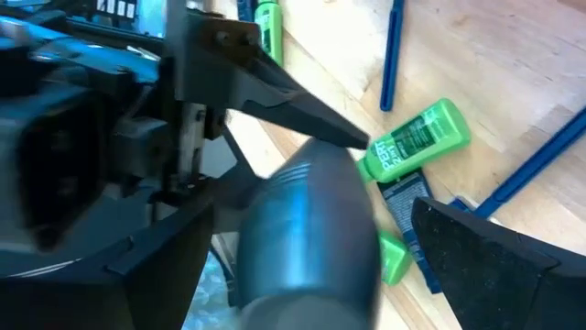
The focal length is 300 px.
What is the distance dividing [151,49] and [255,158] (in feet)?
1.07

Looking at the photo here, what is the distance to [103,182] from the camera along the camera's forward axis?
0.427ft

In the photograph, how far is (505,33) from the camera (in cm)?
19.9

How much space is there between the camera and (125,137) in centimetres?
12.1

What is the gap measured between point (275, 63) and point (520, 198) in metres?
0.18

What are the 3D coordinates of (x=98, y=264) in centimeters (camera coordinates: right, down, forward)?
(-4.0, 2.1, 6.1)

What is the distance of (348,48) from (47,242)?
283mm

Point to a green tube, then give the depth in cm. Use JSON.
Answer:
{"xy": [416, 142], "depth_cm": 22.3}

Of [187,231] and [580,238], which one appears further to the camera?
[580,238]

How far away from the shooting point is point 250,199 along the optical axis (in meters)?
0.15

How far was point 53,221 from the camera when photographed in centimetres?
10.1

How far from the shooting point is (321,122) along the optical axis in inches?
4.61

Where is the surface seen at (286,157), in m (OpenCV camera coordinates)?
(-0.006, -0.008, 0.382)

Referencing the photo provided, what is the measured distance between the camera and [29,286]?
0.04 metres

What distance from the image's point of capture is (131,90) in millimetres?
123

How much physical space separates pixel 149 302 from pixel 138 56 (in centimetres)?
12.1

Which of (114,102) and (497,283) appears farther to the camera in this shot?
(114,102)

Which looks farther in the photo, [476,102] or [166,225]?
[476,102]
